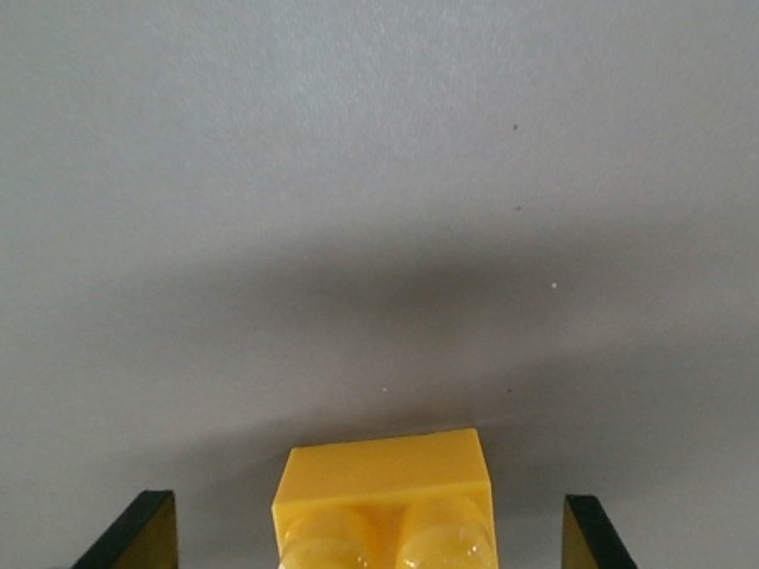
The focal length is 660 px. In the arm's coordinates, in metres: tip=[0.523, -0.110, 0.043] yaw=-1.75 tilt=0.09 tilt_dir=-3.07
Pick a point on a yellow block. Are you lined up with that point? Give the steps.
Yellow block: pixel (371, 515)
Spot straight below the gripper: (378, 420)
Error right in the picture ≈ -0.002 m
Error up in the picture ≈ -0.014 m
Picture right, in the arm's axes = (cos(yaw), sin(yaw)) = (cos(-1.75), sin(-1.75)) = (-0.178, -0.984)
Picture up, in the arm's axes = (-sin(yaw), cos(yaw)) = (0.984, -0.178)
Move = error right × picture right + error up × picture up = -0.002 × (-0.178, -0.984) + (-0.014) × (0.984, -0.178) = (-0.013, 0.004) m
Target = tip + move = (0.523, -0.110) + (-0.013, 0.004) = (0.510, -0.106) m
Length of the move = √((-0.013)² + 0.004²) = 0.014 m
Lined up (within 0.02 m)? 0.014 < 0.02, so yes
